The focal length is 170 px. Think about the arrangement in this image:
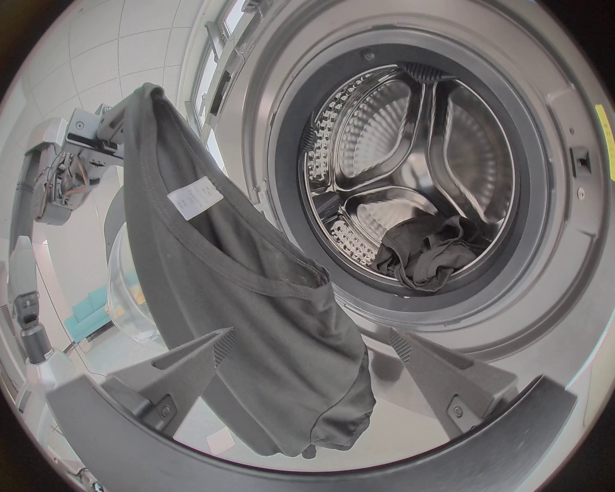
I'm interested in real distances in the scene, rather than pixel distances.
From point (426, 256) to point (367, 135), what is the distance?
0.357m

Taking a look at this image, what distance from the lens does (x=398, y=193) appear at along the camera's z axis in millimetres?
373

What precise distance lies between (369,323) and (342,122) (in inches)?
18.97

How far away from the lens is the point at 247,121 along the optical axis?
0.222m

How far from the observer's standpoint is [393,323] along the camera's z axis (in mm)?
192

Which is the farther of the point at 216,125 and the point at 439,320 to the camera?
the point at 216,125

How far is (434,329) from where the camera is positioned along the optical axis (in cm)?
15.3

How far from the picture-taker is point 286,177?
252 millimetres

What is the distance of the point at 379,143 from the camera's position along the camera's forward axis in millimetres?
357

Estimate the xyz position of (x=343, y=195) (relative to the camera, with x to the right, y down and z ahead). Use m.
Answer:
(0.110, -0.158, 0.504)

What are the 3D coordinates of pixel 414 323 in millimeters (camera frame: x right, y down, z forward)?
(125, 91, 165)

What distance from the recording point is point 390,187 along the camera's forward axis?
0.380 metres

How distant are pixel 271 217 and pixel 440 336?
31.4 centimetres

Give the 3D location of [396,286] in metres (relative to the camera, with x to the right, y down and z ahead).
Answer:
(0.136, 0.062, 0.235)

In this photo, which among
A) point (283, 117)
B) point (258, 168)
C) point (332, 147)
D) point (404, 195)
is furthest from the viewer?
point (332, 147)

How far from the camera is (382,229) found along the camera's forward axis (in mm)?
462

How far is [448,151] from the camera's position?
0.253 m

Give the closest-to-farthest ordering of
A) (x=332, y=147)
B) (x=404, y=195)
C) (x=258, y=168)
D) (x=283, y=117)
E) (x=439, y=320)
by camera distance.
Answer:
(x=439, y=320) → (x=283, y=117) → (x=258, y=168) → (x=404, y=195) → (x=332, y=147)

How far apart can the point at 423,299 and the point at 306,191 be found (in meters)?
0.258

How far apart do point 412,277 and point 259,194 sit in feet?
0.930

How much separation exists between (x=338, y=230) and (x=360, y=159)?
213 mm

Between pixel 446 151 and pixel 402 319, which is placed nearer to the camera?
pixel 402 319
